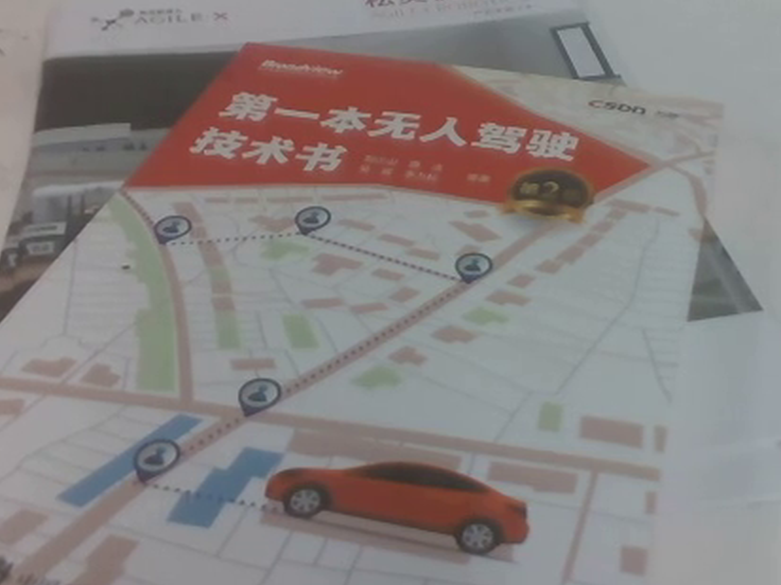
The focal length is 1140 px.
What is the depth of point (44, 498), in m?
0.26
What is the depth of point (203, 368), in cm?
29.2
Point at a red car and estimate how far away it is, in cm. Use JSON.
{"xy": [424, 496], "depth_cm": 25.9}
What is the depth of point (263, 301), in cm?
31.2
